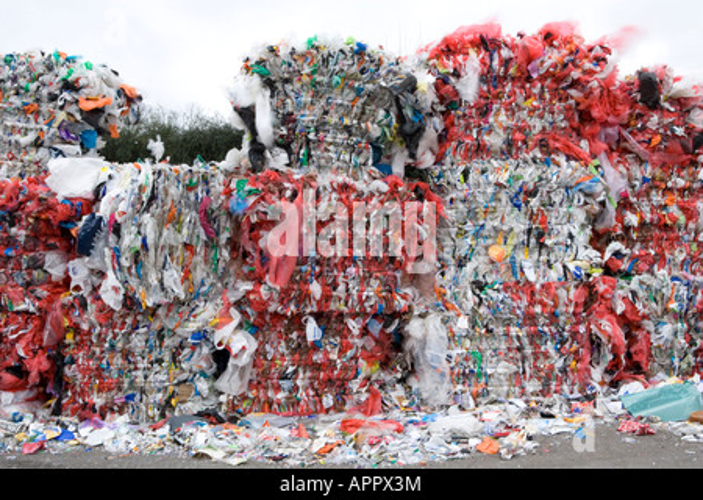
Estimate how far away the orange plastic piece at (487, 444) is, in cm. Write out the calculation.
Edge pixels: (475, 446), (499, 446)
Physical size ≈ 12.0 cm
Size in pixels = 499 − 475 = 24 px
Focal length ≈ 630 px
Depth = focal length × physical size ÷ size in pixels = 630 × 12.0 ÷ 24 = 315.0 cm
